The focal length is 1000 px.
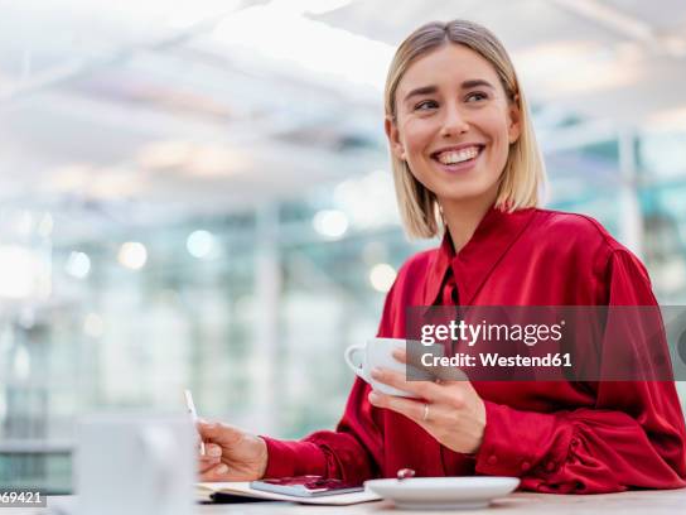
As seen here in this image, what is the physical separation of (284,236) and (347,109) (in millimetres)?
4153

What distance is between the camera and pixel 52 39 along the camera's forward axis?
519 centimetres

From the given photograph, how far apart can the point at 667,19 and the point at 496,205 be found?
3.65m

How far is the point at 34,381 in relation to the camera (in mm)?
11618

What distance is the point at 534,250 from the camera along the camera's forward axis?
151 cm

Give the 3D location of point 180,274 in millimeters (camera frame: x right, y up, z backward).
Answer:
(-1911, -201, -11801)

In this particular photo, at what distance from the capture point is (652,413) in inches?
52.2

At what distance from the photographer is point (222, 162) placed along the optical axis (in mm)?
7842

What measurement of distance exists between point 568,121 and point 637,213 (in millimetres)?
1039

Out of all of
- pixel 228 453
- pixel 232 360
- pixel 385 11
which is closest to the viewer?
pixel 228 453

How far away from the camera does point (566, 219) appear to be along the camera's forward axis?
1515 mm

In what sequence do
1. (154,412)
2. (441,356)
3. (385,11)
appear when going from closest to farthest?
(154,412) → (441,356) → (385,11)

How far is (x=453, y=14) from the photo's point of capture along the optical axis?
4.44 m

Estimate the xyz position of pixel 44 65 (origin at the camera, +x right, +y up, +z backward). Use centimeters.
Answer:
(-172, 111, -577)

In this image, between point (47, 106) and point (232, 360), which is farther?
point (232, 360)

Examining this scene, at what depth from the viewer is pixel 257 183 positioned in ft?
27.9

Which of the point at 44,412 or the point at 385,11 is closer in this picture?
the point at 385,11

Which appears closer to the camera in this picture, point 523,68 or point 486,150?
point 486,150

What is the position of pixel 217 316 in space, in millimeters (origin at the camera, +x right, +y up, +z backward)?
(-1457, -681, -11624)

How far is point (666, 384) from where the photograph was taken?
1375mm

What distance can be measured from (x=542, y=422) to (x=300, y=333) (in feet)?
31.4

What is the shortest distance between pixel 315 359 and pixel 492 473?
946 cm

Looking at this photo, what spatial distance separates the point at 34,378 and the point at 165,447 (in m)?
11.4
